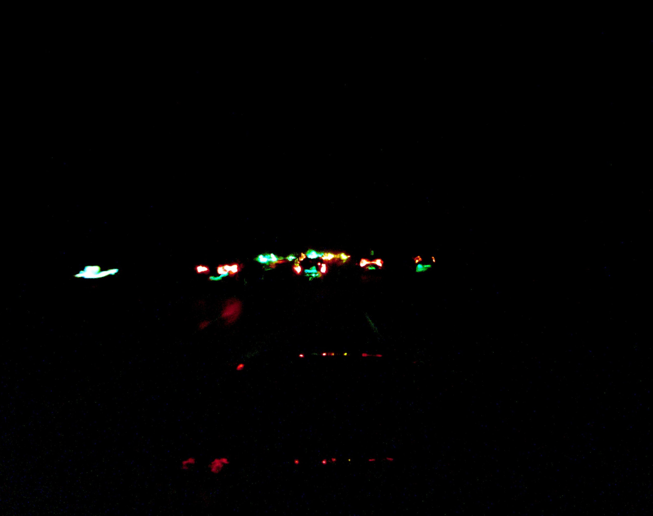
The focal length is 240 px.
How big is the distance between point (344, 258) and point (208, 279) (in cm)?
5984

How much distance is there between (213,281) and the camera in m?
8.63

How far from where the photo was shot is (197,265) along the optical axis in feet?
28.3

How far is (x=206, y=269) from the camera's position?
8693 mm

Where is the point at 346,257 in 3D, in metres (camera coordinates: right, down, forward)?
(4.15, 0.32, 67.93)

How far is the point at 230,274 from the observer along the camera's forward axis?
8934mm

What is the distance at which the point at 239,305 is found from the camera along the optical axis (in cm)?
729

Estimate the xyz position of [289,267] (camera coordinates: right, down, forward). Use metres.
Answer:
(-1.99, 0.53, 11.54)

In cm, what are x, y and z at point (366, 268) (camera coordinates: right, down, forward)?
(254, 86, 1748)

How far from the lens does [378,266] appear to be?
17.5 metres

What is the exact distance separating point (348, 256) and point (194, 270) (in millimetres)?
60210

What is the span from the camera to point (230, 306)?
7217 mm

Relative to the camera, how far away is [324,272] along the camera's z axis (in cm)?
1160

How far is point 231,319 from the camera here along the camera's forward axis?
587cm

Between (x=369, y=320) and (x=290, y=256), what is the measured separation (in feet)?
21.8
